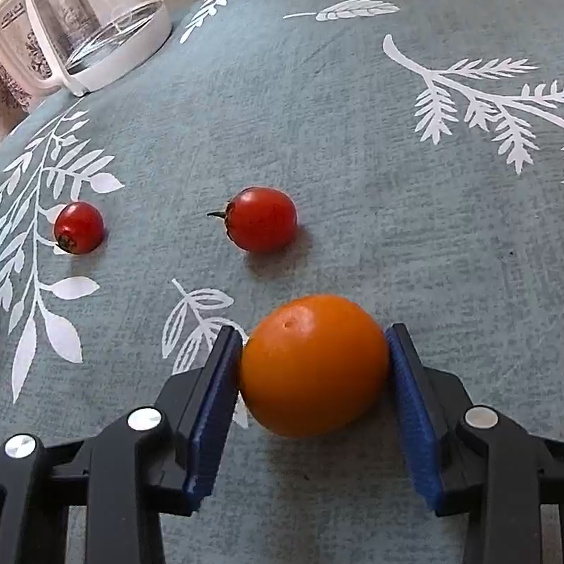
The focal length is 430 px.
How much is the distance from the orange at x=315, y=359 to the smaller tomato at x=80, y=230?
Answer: About 0.173 meters.
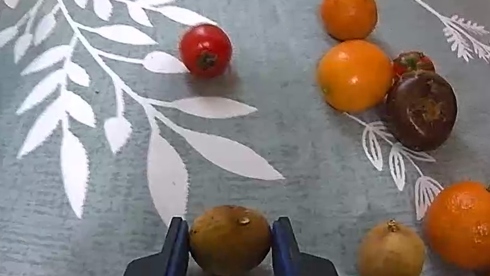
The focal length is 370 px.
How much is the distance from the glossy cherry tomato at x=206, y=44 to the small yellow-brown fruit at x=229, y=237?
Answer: About 0.110 meters.
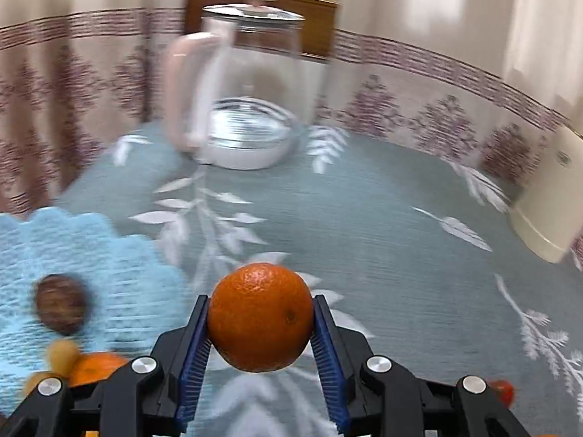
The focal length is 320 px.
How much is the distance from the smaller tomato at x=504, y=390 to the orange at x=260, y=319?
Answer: About 0.226 meters.
